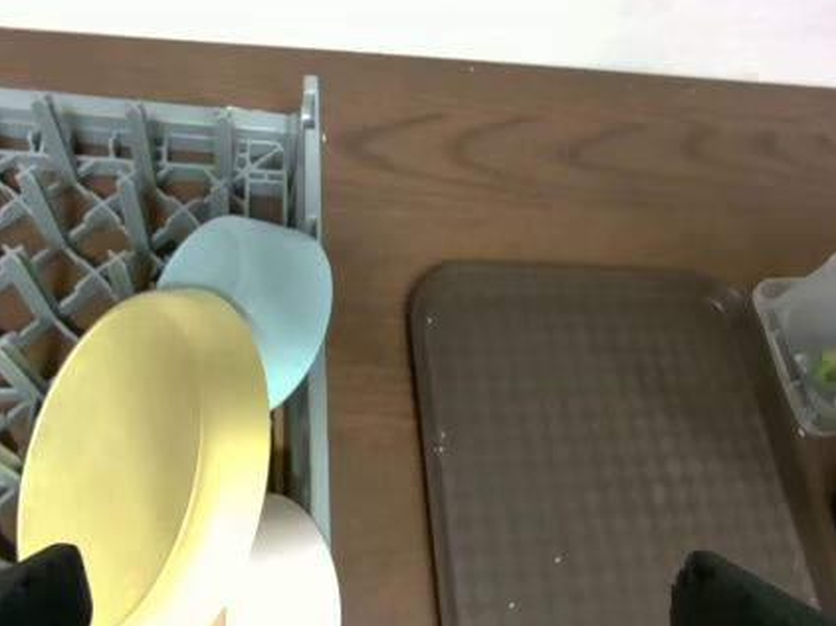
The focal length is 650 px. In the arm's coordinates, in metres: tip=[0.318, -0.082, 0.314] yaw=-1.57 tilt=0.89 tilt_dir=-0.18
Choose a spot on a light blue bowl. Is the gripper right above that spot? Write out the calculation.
Light blue bowl: at (256, 262)
Where the gripper would land: (273, 617)
Offset right in the image ≈ -0.023 m
Offset up in the image ≈ 0.170 m
Image right, in the arm's axes = (cos(yaw), sin(yaw)) = (cos(-1.57), sin(-1.57)) = (0.001, -1.000)
Image up, in the arm's axes = (-sin(yaw), cos(yaw)) = (1.000, 0.001)
Move = offset right × image right + offset up × image up = -0.023 × (0.001, -1.000) + 0.170 × (1.000, 0.001) = (0.170, 0.023) m
Goal = tip + move = (0.318, -0.082) + (0.170, 0.023) = (0.488, -0.059) m
Distance to move = √(0.170² + 0.023²) = 0.172 m
Lined up (within 0.02 m)? 0.172 ≥ 0.02, so no
